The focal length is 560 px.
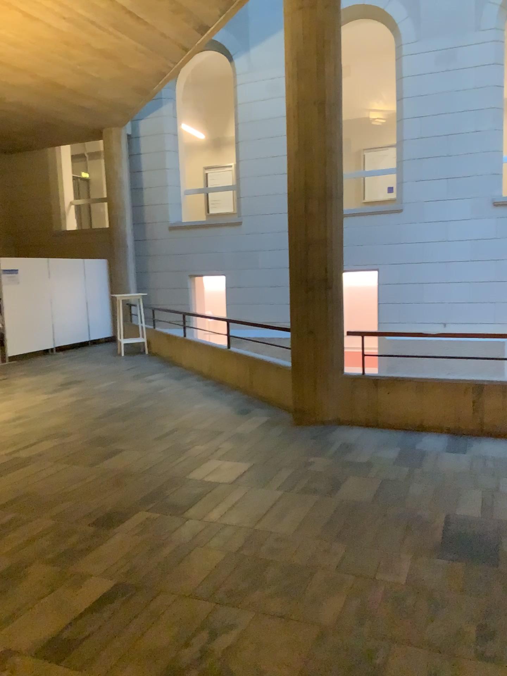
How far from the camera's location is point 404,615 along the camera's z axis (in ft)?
8.18

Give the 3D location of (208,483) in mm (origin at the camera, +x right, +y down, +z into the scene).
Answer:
(-320, 1116, 4113)

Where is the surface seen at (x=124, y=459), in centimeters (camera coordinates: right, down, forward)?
(-106, 107, 467)

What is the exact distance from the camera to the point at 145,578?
2.85 meters

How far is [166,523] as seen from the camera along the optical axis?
3.48 metres

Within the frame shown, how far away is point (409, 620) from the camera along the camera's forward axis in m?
2.46

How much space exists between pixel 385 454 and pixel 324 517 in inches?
52.9

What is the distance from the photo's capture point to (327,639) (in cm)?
236

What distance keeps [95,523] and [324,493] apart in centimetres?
152

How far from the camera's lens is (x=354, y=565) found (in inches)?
115

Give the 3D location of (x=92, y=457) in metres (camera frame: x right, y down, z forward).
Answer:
(-1.35, 1.06, 4.74)

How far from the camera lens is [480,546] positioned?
3064mm

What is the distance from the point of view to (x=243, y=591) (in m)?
2.71

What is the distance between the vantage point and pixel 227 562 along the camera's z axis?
298cm
